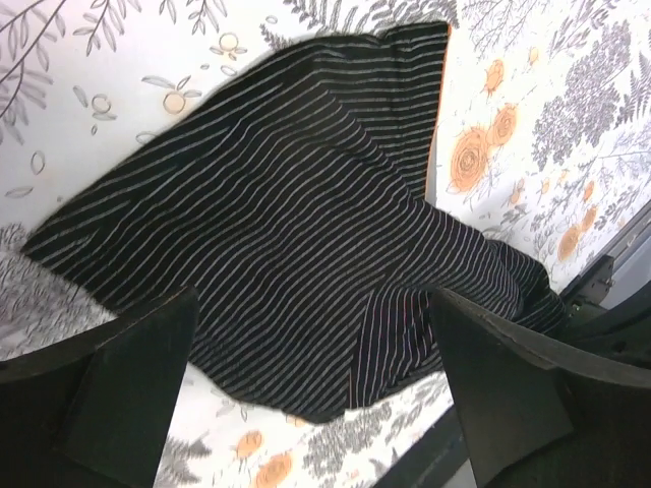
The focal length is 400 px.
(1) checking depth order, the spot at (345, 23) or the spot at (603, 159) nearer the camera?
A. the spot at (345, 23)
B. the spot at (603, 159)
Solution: A
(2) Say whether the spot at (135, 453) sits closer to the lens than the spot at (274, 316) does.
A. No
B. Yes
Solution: B
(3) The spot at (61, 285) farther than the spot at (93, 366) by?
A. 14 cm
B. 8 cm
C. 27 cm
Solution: B
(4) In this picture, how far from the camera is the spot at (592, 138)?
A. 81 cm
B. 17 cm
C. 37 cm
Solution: C
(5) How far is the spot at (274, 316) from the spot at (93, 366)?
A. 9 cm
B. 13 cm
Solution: B
